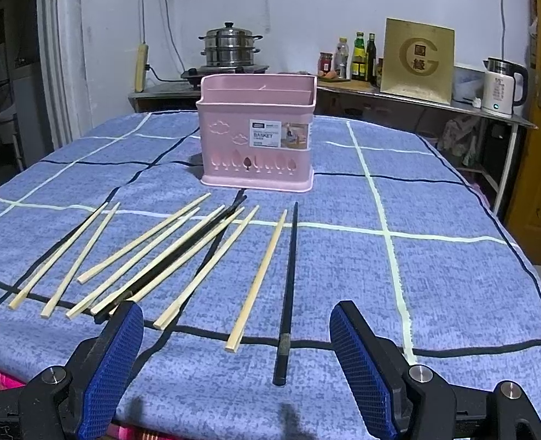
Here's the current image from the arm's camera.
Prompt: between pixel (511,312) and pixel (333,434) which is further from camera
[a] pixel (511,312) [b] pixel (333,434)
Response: a

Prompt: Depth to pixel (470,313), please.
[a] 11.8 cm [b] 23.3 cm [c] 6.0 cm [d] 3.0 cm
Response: b

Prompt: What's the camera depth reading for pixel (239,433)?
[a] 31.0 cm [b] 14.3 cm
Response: b

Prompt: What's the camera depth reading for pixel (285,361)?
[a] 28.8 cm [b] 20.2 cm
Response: b

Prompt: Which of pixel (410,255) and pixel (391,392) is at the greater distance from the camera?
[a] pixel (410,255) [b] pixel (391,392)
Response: a

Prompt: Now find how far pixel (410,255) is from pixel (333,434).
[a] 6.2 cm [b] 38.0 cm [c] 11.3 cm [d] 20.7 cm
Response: d

